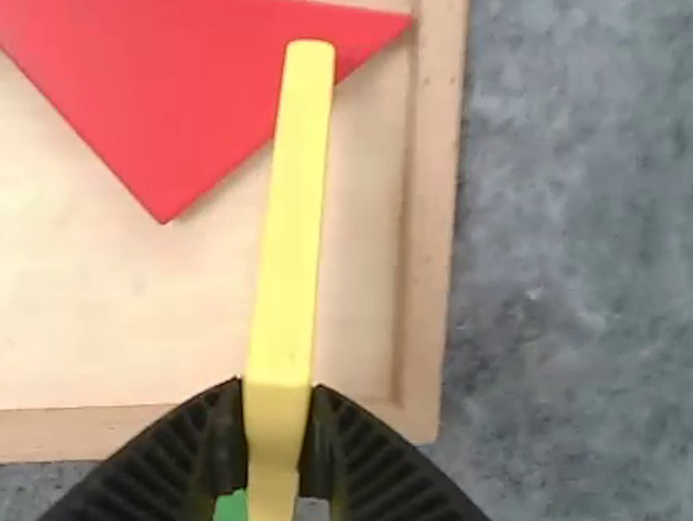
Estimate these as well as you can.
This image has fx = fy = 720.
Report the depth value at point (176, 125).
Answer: 0.150 m
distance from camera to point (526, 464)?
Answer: 0.192 m
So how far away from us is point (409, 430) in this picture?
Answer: 0.176 m
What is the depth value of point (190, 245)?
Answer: 0.161 m
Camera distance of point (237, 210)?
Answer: 0.161 m
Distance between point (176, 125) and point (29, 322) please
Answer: 0.056 m
